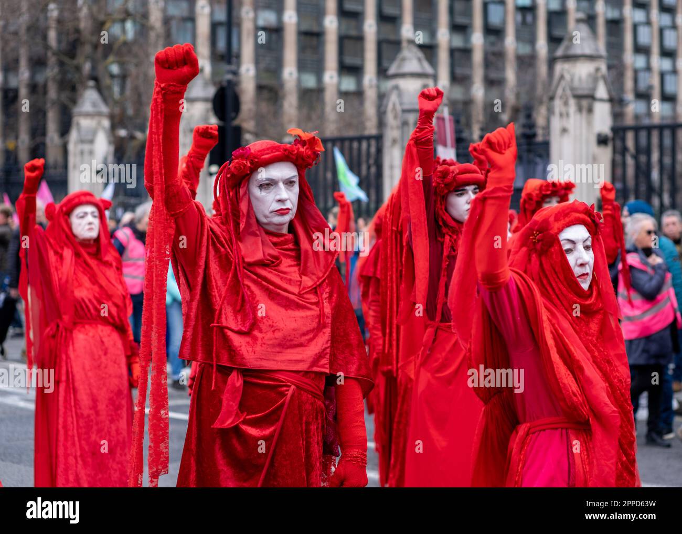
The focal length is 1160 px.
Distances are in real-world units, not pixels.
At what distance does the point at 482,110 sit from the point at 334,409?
53.0 meters

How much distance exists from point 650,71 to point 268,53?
2533 centimetres

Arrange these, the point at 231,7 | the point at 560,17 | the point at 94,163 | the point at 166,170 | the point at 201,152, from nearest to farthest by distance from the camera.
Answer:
the point at 166,170 < the point at 201,152 < the point at 231,7 < the point at 94,163 < the point at 560,17

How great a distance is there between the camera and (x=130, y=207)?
21609 millimetres

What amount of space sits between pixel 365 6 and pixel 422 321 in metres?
57.9

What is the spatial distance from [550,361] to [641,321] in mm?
5252

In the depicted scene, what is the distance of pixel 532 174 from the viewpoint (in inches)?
603

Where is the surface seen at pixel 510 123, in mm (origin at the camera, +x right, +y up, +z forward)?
(612, 517, 4180)

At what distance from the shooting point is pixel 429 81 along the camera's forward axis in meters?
17.6

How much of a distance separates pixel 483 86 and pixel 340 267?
167 ft

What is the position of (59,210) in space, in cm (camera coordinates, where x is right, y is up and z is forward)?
(-172, 34, 709)

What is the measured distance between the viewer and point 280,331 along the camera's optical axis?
4.15m

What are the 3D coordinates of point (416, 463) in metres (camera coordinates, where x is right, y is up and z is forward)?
(0.40, -1.03, 6.08)

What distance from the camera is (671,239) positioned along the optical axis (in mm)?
10672

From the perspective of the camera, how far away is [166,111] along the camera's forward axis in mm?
3893

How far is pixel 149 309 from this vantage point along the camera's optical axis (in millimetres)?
4020

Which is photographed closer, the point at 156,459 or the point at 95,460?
the point at 156,459

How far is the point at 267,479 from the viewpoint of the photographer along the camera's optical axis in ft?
13.5

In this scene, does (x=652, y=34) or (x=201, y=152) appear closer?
(x=201, y=152)

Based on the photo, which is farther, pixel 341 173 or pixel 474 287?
pixel 341 173

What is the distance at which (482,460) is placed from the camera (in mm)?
4480

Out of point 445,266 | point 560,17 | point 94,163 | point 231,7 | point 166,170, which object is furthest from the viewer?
point 560,17

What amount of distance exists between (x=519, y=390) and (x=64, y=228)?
12.0 ft
